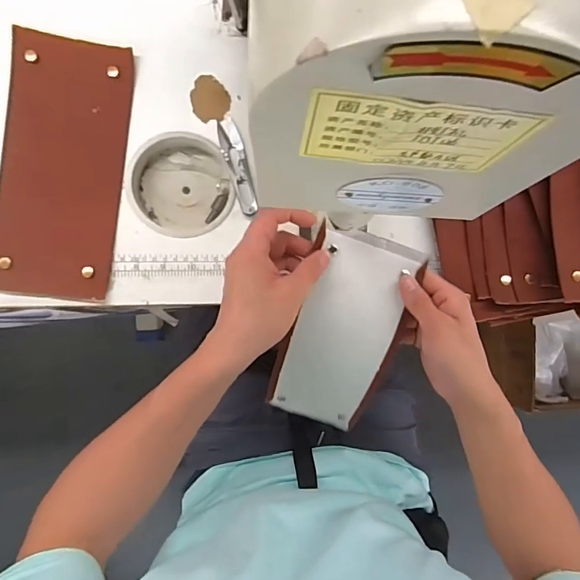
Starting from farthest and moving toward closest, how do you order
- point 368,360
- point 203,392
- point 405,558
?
point 368,360
point 203,392
point 405,558

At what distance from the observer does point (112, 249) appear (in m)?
0.472

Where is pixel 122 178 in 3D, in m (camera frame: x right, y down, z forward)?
(-0.165, -0.111, 0.476)

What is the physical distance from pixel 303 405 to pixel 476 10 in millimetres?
458

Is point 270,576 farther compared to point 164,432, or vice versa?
point 164,432

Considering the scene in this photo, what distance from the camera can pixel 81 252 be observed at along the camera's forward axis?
1.535 ft

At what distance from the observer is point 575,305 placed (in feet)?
1.341

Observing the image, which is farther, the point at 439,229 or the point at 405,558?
the point at 439,229

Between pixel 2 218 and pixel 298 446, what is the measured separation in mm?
402

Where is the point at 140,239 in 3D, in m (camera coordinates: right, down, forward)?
(-0.148, -0.050, 0.473)

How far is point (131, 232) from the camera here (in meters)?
0.472

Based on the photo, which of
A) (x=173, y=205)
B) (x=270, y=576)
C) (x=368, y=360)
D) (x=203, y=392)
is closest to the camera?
(x=270, y=576)

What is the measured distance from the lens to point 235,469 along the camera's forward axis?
0.580m

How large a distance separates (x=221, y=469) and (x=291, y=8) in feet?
1.855

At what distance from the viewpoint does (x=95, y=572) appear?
0.353 metres

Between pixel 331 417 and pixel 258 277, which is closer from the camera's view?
pixel 258 277

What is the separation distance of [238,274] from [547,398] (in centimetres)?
88.1

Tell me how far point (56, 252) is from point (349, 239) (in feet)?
0.946

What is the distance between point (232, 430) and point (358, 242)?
33.3 cm

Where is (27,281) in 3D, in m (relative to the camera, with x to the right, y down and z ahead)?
(-0.250, -0.006, 0.464)

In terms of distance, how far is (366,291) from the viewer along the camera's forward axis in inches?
16.47

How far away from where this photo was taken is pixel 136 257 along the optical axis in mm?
472

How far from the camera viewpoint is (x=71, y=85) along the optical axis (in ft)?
1.555
